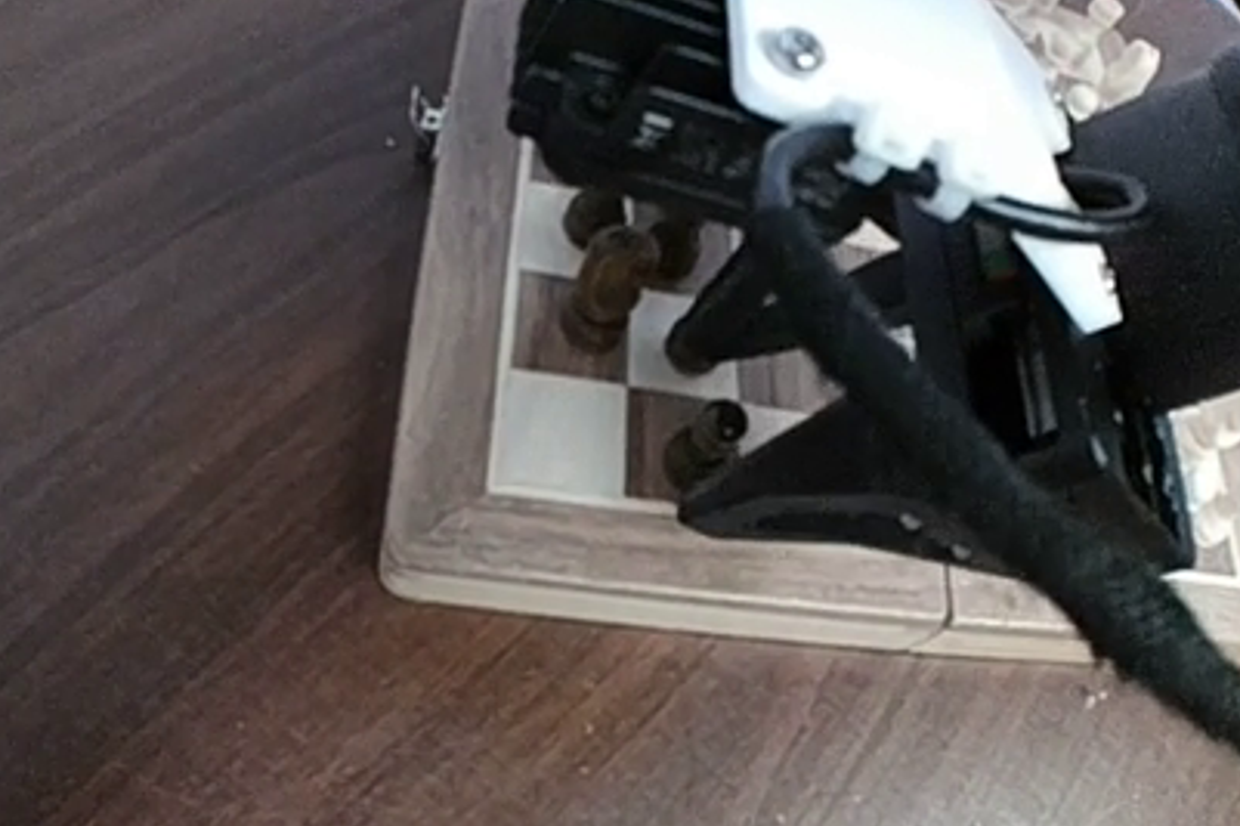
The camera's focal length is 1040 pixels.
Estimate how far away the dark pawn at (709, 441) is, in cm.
26.5
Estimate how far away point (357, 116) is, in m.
0.310
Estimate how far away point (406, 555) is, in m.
0.231
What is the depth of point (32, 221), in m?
0.267
